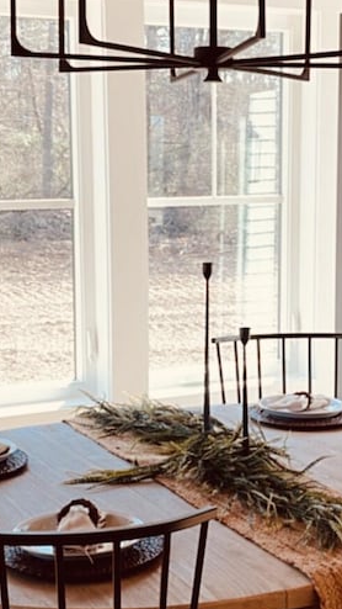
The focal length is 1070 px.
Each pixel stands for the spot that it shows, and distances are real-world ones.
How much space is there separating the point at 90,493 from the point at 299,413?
2.35ft

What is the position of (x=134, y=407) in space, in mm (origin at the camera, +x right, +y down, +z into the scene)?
(-94, 269, 2808)

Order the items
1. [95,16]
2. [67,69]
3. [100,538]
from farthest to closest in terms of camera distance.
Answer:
[95,16]
[67,69]
[100,538]

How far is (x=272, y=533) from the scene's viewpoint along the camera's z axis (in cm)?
199

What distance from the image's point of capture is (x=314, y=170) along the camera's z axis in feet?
13.3

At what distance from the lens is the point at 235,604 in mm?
1732

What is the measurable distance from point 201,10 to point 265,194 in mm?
722

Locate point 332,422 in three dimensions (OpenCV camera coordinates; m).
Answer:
(0.41, 0.30, 2.71)

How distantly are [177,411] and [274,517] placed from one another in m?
0.71

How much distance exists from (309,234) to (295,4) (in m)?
0.86

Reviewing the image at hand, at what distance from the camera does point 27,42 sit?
364 centimetres

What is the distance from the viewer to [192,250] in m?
3.97

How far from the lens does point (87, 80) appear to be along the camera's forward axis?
12.0ft

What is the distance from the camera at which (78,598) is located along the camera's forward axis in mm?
1725

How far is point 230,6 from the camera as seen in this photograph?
3878 millimetres

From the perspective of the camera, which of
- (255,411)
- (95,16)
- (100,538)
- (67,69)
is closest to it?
(100,538)

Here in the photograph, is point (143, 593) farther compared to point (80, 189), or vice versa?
point (80, 189)

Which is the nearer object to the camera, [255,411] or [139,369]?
[255,411]

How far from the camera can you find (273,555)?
1903 millimetres

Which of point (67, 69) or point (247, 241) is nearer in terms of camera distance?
point (67, 69)

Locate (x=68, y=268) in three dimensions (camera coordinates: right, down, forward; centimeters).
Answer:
(-36, -13, 378)

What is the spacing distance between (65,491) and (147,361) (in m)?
1.62

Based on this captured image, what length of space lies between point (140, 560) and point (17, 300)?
1982 millimetres
